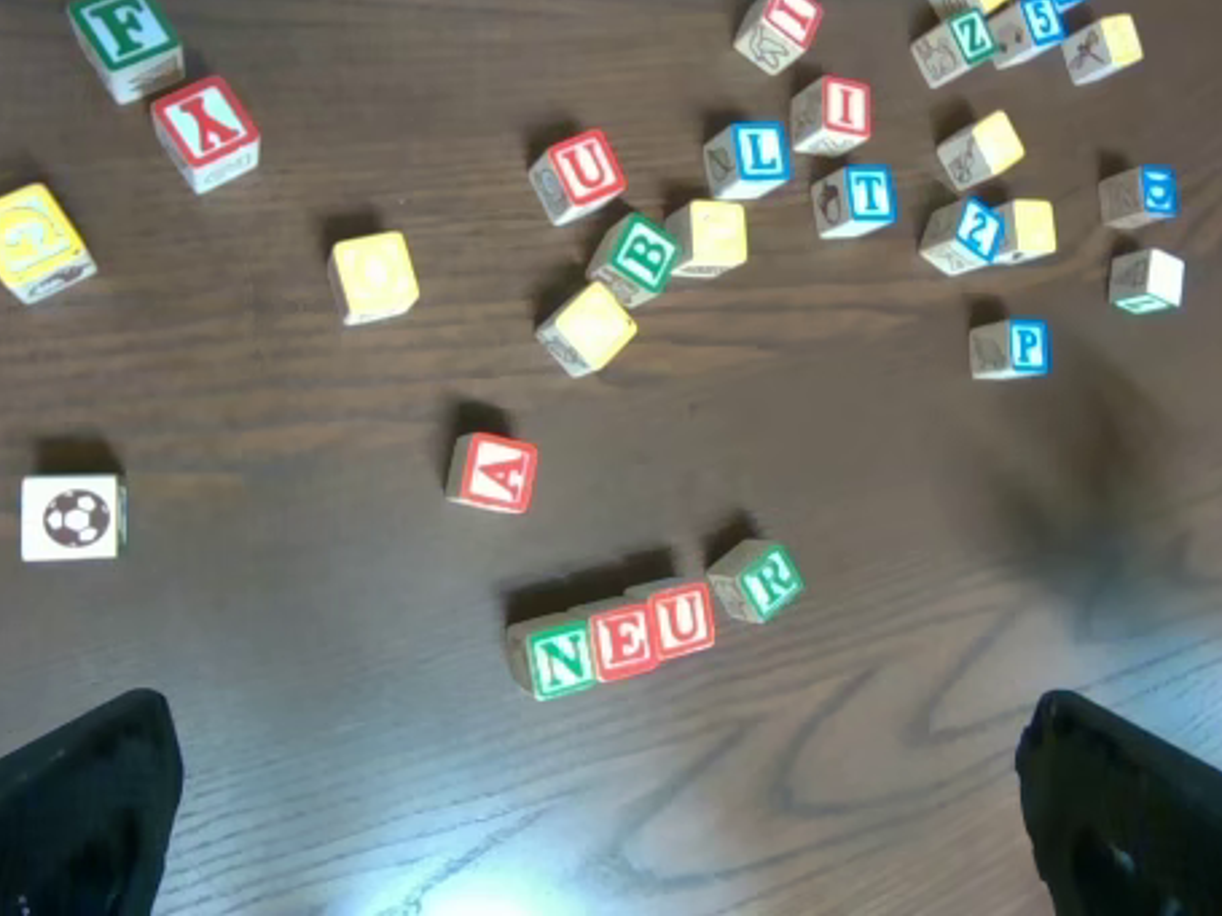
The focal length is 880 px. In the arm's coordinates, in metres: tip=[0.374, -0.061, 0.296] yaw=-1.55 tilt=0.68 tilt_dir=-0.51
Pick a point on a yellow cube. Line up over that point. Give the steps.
Yellow cube: at (374, 280)
Where the gripper would land: (318, 587)
Offset right in the image ≈ 0.013 m
Offset up in the image ≈ 0.126 m
Image right, in the arm's axes = (cos(yaw), sin(yaw)) = (cos(-1.55), sin(-1.55)) = (0.021, -1.000)
Image up, in the arm's axes = (-sin(yaw), cos(yaw)) = (1.000, 0.021)
Move = offset right * image right + offset up * image up = 0.013 * (0.021, -1.000) + 0.126 * (1.000, 0.021) = (0.126, -0.010) m
Target = tip + move = (0.374, -0.061) + (0.126, -0.010) = (0.500, -0.071) m
Distance to move = sqrt(0.126^2 + (-0.010)^2) = 0.126 m
Lined up before moving (within 0.02 m)? 0.126 >= 0.02, so no
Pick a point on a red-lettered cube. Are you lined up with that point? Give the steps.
Red-lettered cube: at (492, 471)
Where the gripper would land: (318, 587)
Offset right in the image ≈ 0.066 m
Offset up in the image ≈ 0.050 m
Image right, in the arm's axes = (cos(yaw), sin(yaw)) = (cos(-1.55), sin(-1.55)) = (0.021, -1.000)
Image up, in the arm's axes = (-sin(yaw), cos(yaw)) = (1.000, 0.021)
Move = offset right * image right + offset up * image up = 0.066 * (0.021, -1.000) + 0.050 * (1.000, 0.021) = (0.051, -0.065) m
Target = tip + move = (0.374, -0.061) + (0.051, -0.065) = (0.425, -0.126) m
Distance to move = sqrt(0.051^2 + (-0.065)^2) = 0.083 m
Lined up (within 0.02 m)? 0.083 >= 0.02, so no
